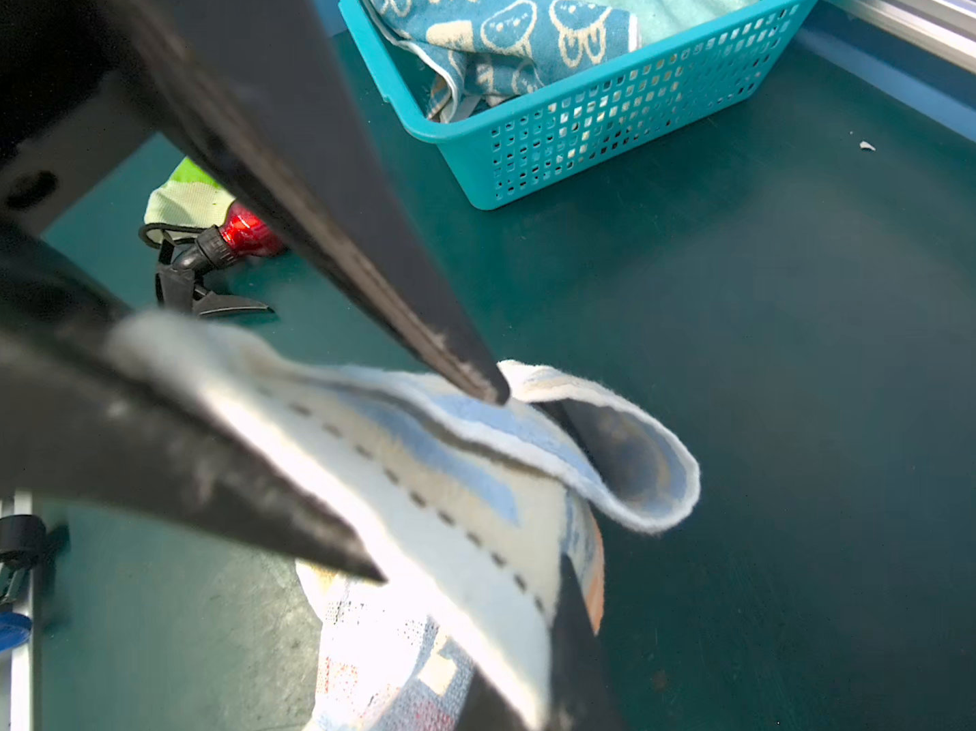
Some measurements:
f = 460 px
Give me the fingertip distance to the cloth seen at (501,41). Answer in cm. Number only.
39.8
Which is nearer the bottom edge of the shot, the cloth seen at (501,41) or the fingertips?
the fingertips
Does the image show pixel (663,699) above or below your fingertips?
below
